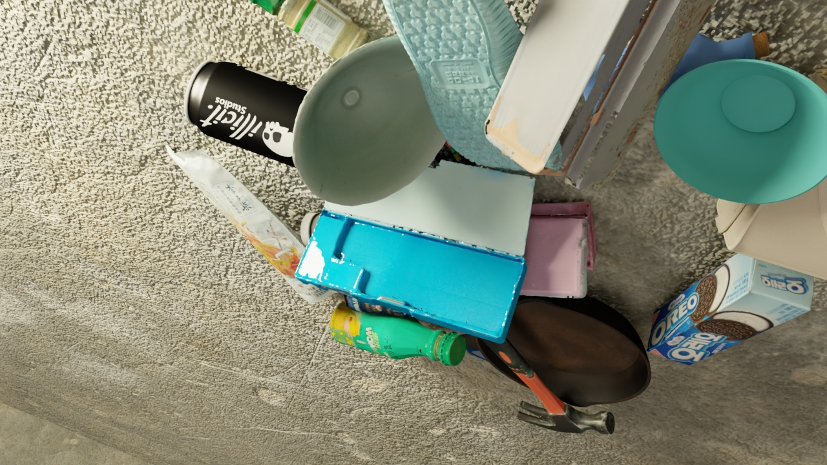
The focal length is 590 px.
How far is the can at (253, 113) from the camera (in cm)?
61.1
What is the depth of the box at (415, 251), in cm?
64.0
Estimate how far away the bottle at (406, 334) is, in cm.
84.2
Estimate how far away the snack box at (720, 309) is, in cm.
61.4
